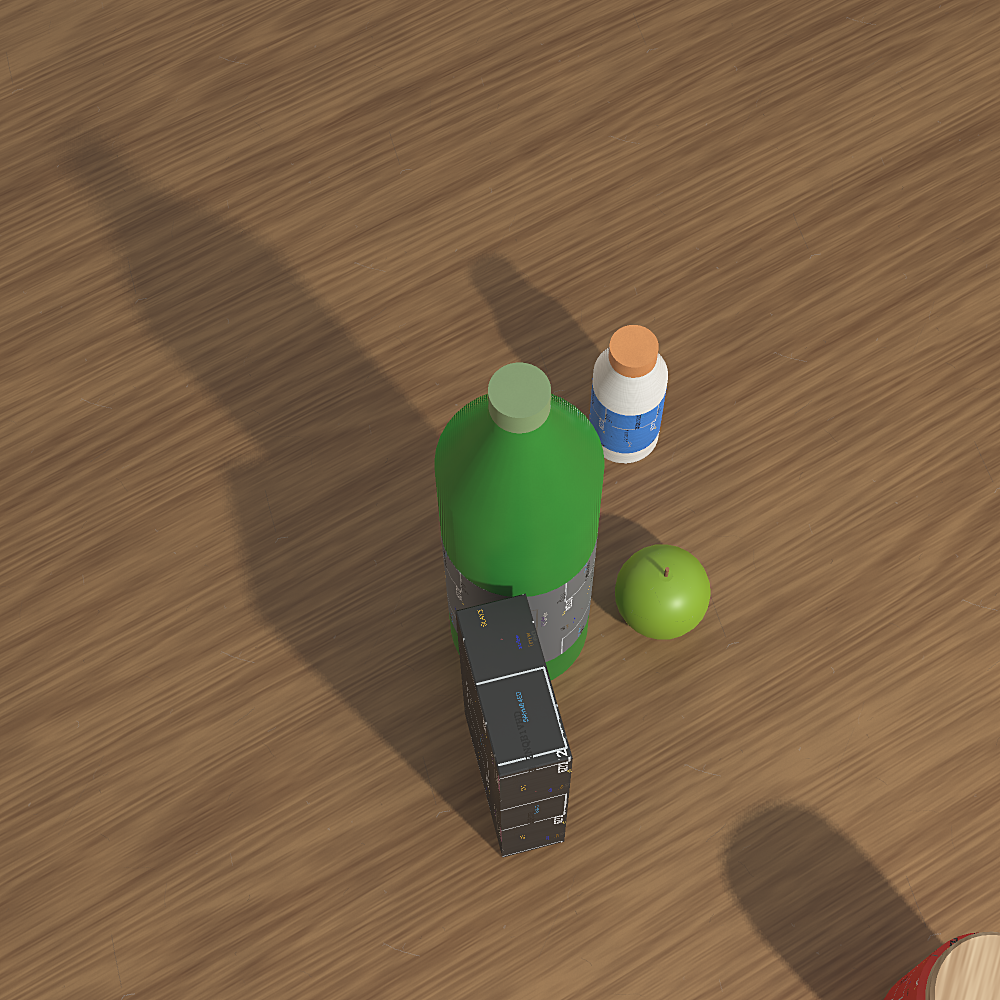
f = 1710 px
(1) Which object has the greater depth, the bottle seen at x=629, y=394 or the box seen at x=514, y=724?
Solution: The bottle
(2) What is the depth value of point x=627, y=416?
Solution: 42.6 in
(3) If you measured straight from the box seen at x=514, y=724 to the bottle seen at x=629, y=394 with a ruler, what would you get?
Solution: 10.5 in
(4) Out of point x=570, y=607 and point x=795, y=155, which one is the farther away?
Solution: Point x=795, y=155
